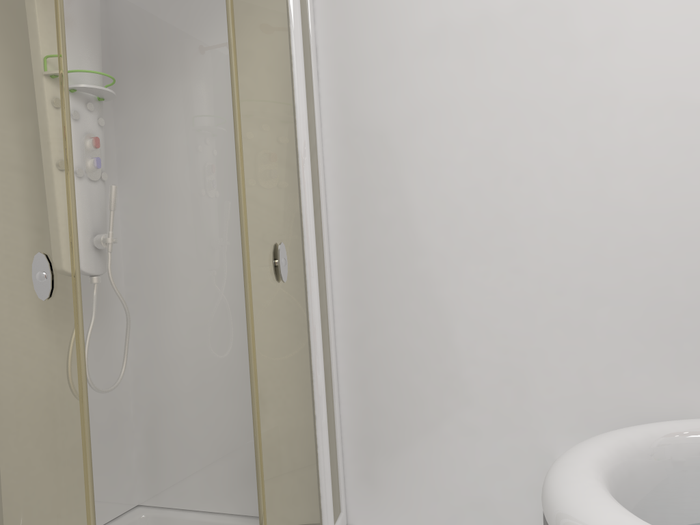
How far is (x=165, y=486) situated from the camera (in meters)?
2.27

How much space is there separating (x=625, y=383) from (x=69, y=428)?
1.45m

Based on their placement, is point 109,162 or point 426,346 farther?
point 109,162

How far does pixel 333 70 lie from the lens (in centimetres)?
201

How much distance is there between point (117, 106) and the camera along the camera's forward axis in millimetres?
2315

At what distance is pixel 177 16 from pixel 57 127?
1021 millimetres

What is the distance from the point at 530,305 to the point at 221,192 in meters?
1.12

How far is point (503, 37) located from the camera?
1812 mm

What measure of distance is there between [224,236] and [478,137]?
0.94 meters

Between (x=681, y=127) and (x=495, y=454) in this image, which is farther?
(x=495, y=454)

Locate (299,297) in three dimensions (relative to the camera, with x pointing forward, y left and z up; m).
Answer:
(1.73, 0.15, -0.10)

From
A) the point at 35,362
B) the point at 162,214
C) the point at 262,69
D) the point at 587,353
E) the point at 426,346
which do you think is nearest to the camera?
the point at 35,362

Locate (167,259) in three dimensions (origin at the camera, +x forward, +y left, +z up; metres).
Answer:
(2.25, 0.68, 0.01)

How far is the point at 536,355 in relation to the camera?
5.89 feet

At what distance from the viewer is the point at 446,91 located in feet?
6.16

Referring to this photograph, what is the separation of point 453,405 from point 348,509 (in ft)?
1.70

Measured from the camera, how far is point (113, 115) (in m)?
2.32

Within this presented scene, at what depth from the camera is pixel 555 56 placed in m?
1.76

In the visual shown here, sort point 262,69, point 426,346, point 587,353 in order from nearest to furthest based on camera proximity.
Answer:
point 262,69 → point 587,353 → point 426,346

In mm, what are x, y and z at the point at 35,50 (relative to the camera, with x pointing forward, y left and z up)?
(1375, 714, 480)

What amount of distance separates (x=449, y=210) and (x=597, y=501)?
100 centimetres

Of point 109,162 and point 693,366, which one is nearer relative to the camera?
point 693,366

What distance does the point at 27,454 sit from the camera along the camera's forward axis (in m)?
1.36
